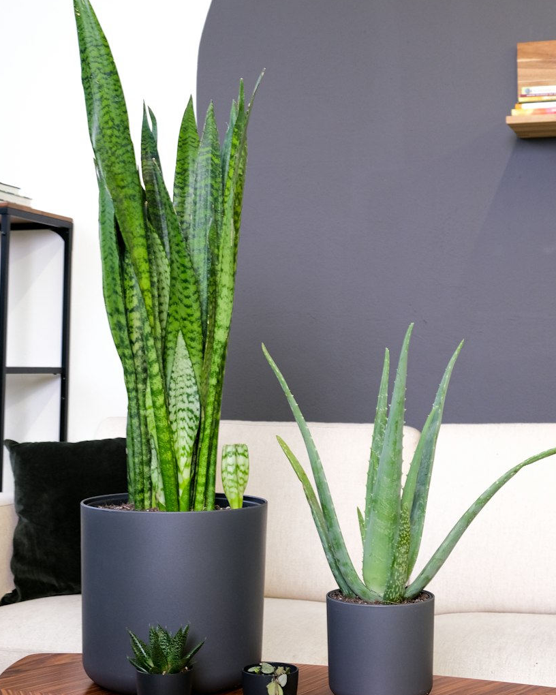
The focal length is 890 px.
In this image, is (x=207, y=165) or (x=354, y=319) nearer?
(x=207, y=165)

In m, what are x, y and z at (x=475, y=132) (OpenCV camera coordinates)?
(0.58, -0.63, 2.64)

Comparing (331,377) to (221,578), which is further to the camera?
(331,377)

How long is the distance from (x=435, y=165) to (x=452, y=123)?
132 mm

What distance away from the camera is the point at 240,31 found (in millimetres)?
2881

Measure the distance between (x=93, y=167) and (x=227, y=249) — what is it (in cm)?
203

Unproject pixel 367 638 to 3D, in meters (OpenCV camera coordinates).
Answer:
(0.10, 0.33, 1.02)

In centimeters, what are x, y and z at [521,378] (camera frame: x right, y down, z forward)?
(70, 9, 256)

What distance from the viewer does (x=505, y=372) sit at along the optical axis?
2570mm

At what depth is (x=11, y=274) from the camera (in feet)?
10.2

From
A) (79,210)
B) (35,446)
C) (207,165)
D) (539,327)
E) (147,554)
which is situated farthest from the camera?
(79,210)

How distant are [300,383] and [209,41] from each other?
1.16 meters

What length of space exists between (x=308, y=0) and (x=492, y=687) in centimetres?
229

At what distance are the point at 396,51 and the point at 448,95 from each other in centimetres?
22

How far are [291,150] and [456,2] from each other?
2.14 feet

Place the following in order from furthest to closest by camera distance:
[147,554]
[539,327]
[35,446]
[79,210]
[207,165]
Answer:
[79,210], [539,327], [35,446], [207,165], [147,554]

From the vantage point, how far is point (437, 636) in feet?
5.52

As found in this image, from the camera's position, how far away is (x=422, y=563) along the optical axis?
2.01 metres

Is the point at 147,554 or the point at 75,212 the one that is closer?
the point at 147,554

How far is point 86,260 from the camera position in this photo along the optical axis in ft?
9.95

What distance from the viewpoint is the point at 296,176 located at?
2.79 m

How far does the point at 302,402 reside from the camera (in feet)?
8.89

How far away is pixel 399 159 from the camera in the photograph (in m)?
2.70
